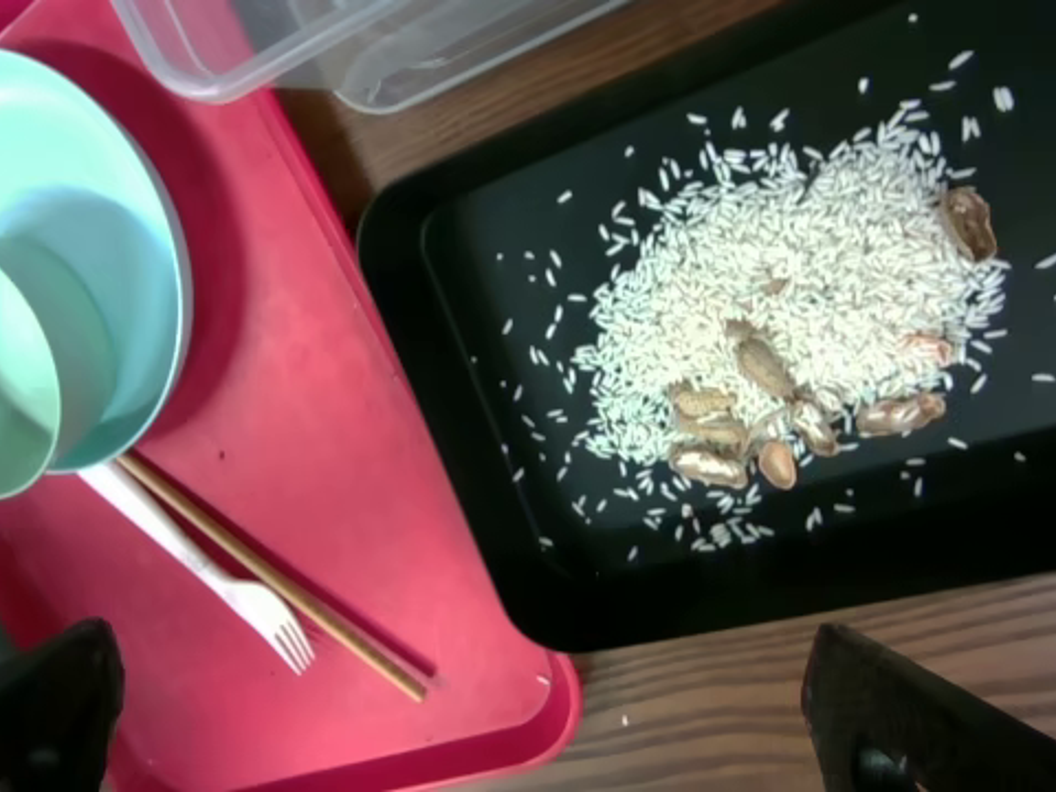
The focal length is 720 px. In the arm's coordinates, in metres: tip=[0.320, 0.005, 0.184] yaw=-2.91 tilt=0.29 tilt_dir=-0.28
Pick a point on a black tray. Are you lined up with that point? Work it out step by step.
Black tray: pixel (1008, 518)
Spot straight below the gripper: (590, 347)
Offset right in the picture ≈ 0.148 m
Offset up in the picture ≈ -0.048 m
Picture right, in the arm's axes = (cos(yaw), sin(yaw)) = (cos(-2.91), sin(-2.91)) = (-0.973, -0.230)
Picture up, in the arm's axes = (-sin(yaw), cos(yaw)) = (0.230, -0.973)
Move = offset right × picture right + offset up × picture up = 0.148 × (-0.973, -0.230) + (-0.048) × (0.230, -0.973) = (-0.155, 0.013) m
Goal = tip + move = (0.320, 0.005) + (-0.155, 0.013) = (0.165, 0.018) m
Distance to move = √((-0.155)² + 0.013²) = 0.156 m
Lined up (within 0.02 m)? 0.156 ≥ 0.02, so no
